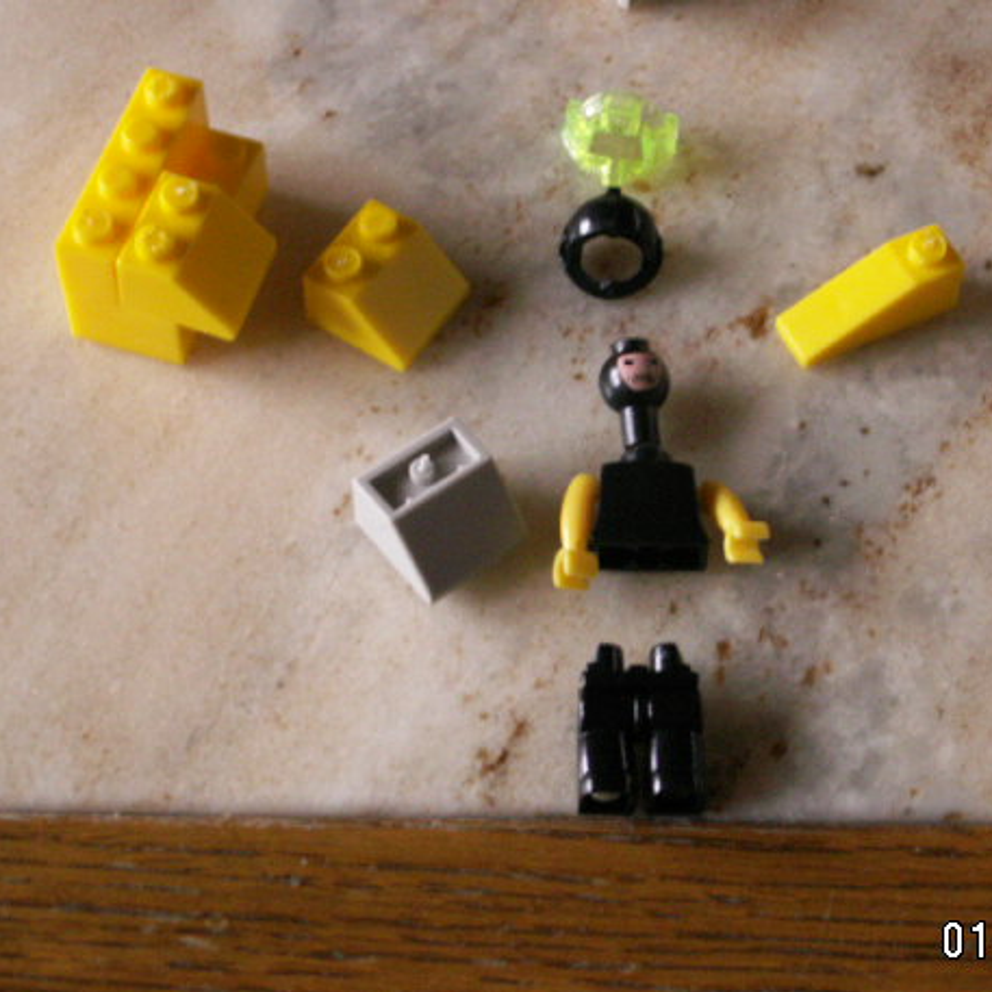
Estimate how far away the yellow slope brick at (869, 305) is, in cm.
34.1
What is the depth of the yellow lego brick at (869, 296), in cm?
34.1
